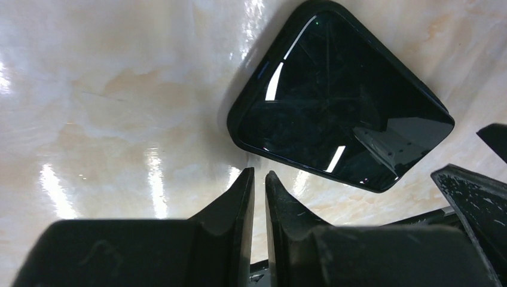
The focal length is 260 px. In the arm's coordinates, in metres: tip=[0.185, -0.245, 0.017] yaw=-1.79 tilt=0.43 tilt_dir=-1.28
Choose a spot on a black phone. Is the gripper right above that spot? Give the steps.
Black phone: at (335, 113)
Where the gripper would land: (252, 167)
Error right in the image: about 0.041 m
Error up in the image: about 0.038 m
Image right, in the arm's axes = (cos(yaw), sin(yaw)) = (cos(-1.79), sin(-1.79)) = (-0.217, -0.976)
Image up, in the arm's axes = (-sin(yaw), cos(yaw)) = (0.976, -0.217)
Move = error right * image right + error up * image up = 0.041 * (-0.217, -0.976) + 0.038 * (0.976, -0.217) = (0.028, -0.048) m
Target = tip + move = (0.185, -0.245) + (0.028, -0.048) = (0.213, -0.293) m
Distance to move = sqrt(0.028^2 + (-0.048)^2) = 0.056 m
Lined up (within 0.02 m)? 0.056 >= 0.02, so no
